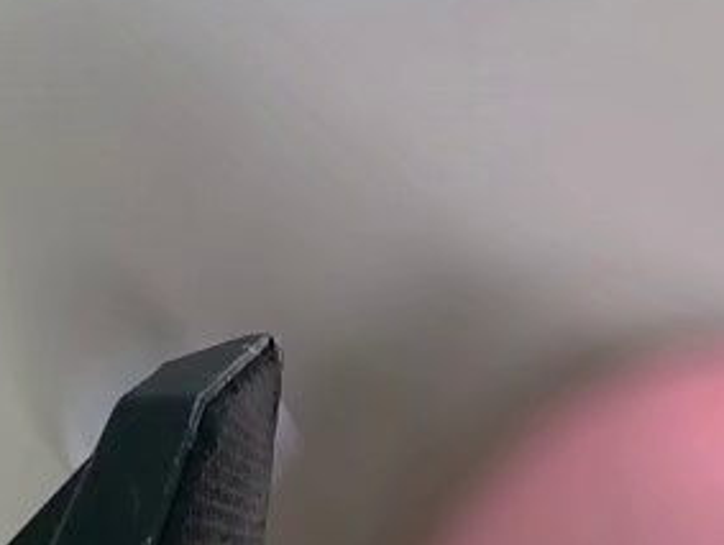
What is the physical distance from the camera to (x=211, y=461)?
2.90 inches

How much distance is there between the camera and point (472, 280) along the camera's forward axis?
20.8 centimetres

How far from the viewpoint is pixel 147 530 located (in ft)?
0.217

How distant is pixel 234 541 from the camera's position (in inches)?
3.11

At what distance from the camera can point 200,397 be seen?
0.254 feet

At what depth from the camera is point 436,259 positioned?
20.8 cm

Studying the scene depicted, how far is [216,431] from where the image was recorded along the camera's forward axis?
3.00 inches

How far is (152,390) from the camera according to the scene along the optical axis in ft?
0.261

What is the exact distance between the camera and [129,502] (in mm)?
68
